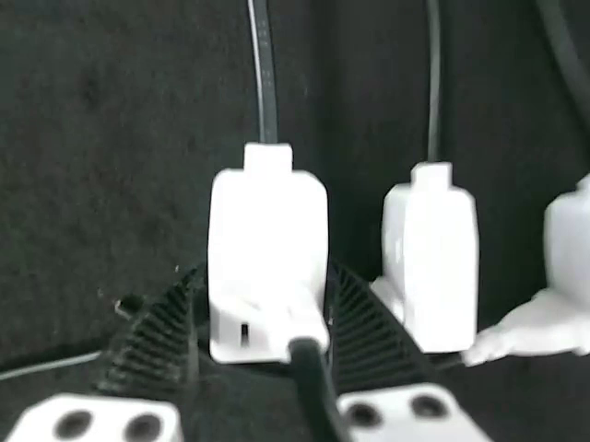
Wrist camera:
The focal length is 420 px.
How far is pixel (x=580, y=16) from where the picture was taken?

It's about 13.5 cm away.

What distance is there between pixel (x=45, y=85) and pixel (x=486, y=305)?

About 16.6 cm apart.

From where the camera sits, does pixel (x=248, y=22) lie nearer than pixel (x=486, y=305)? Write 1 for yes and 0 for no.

1

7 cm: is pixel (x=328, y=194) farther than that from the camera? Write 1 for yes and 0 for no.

1

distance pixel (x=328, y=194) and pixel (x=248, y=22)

Around 5.9 cm, point to point.

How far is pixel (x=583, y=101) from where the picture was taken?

Roughly 14.0 cm from the viewpoint.

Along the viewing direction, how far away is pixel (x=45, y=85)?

Maybe 12.7 cm.

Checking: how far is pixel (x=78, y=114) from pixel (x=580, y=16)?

Around 16.3 cm.

